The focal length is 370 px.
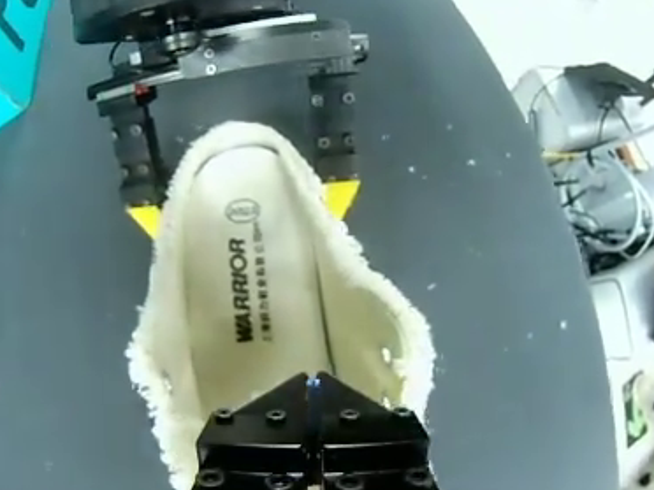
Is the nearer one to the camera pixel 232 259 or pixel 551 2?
pixel 232 259

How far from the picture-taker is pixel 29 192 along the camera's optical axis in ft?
0.667

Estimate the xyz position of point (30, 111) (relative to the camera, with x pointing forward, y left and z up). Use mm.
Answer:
(216, 240, 110)

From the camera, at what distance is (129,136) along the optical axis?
0.160 m

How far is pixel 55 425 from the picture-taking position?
6.77 inches

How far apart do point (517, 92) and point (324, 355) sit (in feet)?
3.187

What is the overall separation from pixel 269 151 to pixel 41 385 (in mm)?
210

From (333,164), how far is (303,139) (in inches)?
2.45

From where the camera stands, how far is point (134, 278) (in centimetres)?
19.9

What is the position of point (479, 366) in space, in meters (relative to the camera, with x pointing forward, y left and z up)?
(0.204, -0.093, -0.073)

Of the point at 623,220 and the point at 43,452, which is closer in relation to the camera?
the point at 43,452

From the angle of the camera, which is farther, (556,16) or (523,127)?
(556,16)

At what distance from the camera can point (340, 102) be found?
0.161 metres

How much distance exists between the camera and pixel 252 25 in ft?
0.436

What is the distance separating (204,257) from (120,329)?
0.257 feet

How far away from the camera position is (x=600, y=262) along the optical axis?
0.815 meters

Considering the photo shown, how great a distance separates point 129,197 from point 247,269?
0.073 metres

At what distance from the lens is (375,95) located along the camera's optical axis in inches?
9.31

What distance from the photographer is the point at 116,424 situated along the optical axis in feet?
0.586

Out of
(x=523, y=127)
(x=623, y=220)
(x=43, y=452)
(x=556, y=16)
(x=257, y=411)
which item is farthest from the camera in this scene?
(x=556, y=16)

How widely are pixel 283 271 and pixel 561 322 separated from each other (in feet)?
0.622

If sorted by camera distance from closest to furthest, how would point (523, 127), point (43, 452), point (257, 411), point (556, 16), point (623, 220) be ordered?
point (257, 411)
point (43, 452)
point (523, 127)
point (623, 220)
point (556, 16)

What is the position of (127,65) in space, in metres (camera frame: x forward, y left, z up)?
(0.152, 0.099, 0.091)
